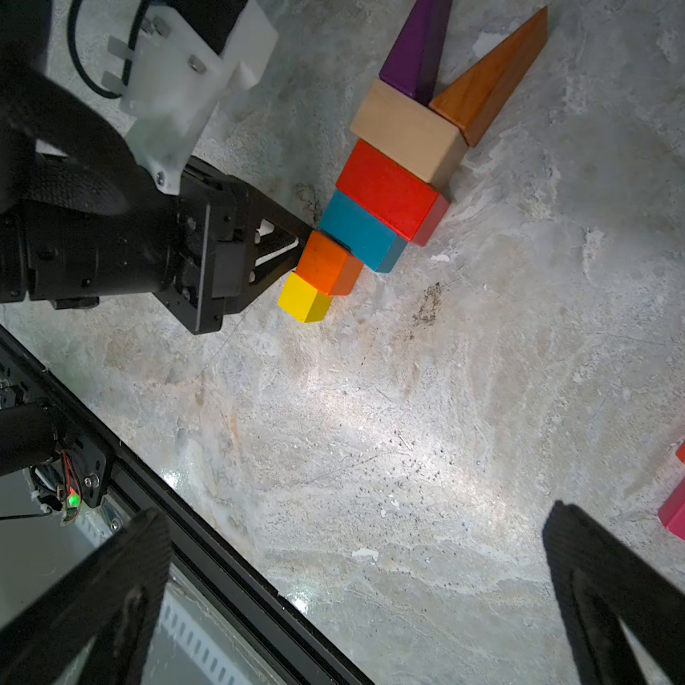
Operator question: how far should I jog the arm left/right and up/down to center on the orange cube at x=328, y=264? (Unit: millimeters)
left 16mm / up 19mm
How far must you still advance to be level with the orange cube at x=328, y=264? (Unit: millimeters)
172mm
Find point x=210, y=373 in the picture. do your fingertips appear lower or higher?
lower
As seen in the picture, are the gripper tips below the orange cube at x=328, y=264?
yes
